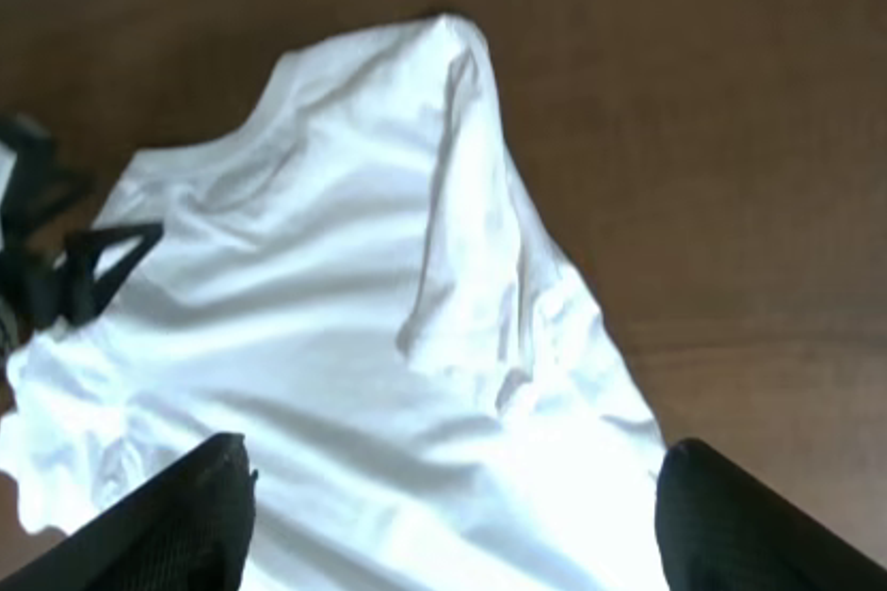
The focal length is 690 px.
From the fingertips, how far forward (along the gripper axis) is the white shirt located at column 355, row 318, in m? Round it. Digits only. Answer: 0.33
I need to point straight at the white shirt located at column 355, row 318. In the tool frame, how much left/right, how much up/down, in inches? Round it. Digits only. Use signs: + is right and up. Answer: -3, -8
